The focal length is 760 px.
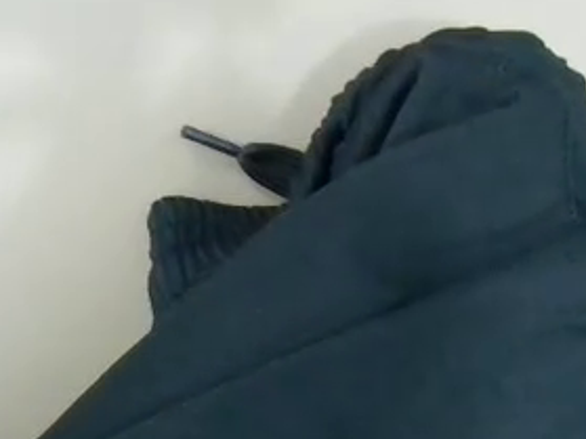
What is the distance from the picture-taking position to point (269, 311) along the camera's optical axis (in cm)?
13.3

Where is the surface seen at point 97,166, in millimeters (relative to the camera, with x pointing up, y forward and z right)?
(13, 183, -47)

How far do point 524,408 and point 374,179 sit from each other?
0.158ft

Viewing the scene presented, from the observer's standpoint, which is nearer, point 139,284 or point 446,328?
point 446,328

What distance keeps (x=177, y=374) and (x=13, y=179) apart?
0.253 feet

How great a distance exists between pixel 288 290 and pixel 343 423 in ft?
0.082

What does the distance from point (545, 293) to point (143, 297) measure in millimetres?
101

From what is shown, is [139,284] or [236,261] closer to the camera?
[236,261]

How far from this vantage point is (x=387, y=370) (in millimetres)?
127

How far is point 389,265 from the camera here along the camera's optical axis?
5.19 inches

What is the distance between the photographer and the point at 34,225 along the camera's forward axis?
0.597 feet

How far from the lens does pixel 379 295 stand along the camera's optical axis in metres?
0.132

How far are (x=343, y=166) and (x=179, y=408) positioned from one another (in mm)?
57

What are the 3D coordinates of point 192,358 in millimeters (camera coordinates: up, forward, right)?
(-24, 133, -18)

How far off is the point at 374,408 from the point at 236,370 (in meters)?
0.025

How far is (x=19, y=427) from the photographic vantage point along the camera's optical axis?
18.6 centimetres

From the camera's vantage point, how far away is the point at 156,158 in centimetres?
18.5

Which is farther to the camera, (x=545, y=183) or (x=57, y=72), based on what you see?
(x=57, y=72)

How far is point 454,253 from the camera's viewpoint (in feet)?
0.430

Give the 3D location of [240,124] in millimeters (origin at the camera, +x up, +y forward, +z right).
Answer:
(23, 188, -13)

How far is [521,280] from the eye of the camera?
5.02 inches
